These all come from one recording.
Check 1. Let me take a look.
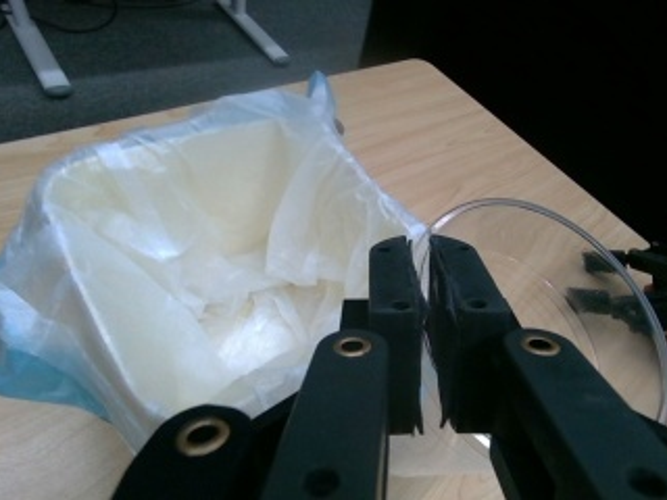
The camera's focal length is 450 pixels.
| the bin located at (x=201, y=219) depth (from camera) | 30.5 cm |
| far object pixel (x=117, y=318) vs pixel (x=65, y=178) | pixel (x=65, y=178) |
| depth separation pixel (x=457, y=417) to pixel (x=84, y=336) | 11.3 cm |
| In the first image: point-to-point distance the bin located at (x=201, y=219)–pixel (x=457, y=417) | 25.4 cm |
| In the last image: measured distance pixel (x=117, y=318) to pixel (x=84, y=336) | 1.4 cm |
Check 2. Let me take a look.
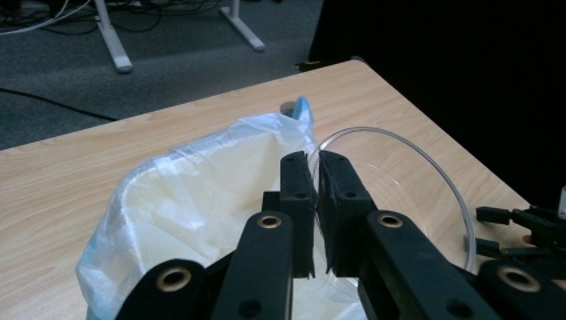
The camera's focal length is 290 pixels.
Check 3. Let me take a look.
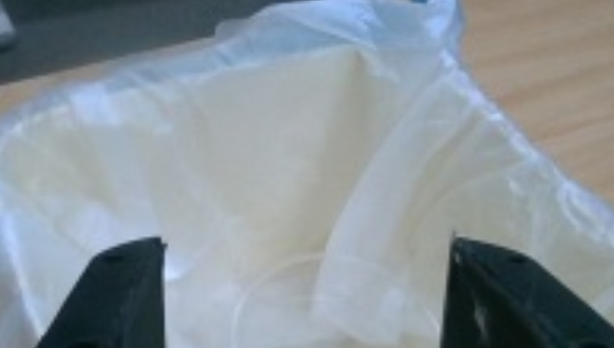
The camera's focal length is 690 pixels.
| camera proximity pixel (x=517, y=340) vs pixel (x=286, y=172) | pixel (x=517, y=340) |
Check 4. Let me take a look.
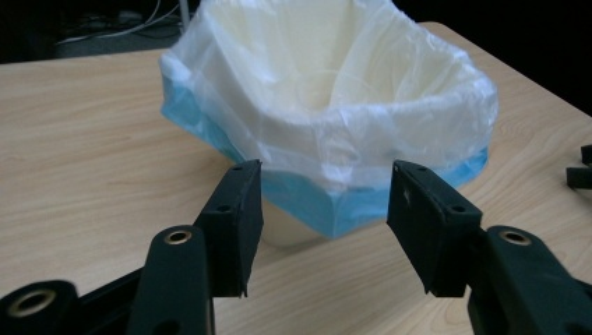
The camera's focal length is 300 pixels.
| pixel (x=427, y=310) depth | 23.9 cm |
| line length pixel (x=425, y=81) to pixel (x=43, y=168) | 34.5 cm |
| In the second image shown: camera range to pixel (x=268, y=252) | 6.1 cm |
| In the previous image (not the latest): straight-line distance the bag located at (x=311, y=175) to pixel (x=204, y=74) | 7.5 cm |
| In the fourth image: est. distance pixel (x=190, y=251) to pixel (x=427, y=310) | 23.7 cm |
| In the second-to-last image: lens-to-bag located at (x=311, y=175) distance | 28.5 cm |
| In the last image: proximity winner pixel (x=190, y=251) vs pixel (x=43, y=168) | pixel (x=190, y=251) |
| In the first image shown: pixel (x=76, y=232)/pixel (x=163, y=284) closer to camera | pixel (x=76, y=232) |
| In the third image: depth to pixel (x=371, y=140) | 26.5 cm |
